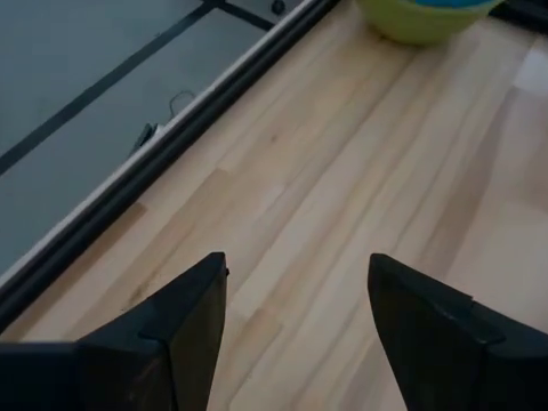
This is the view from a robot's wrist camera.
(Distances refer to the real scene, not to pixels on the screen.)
The straight-line distance between point (280, 167) and point (380, 223) is 12 cm.
From the lens, point (101, 264) is about 33 cm away.
Point (201, 369) appears at a camera distance of 8 cm.
Between point (94, 204) and point (347, 346), the one that comes first in depth is point (347, 346).
The distance from point (201, 369) to point (347, 346) is 25 cm.
The scene depth at point (381, 333) is 10 cm.
